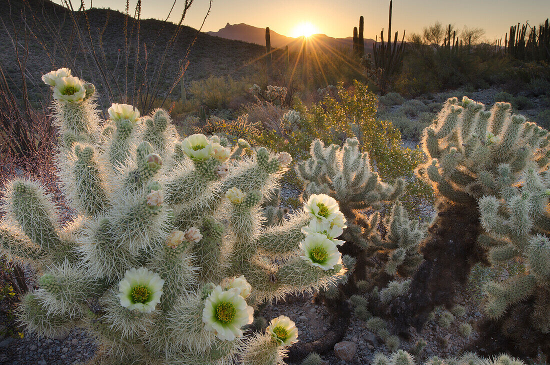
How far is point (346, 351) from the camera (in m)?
2.56
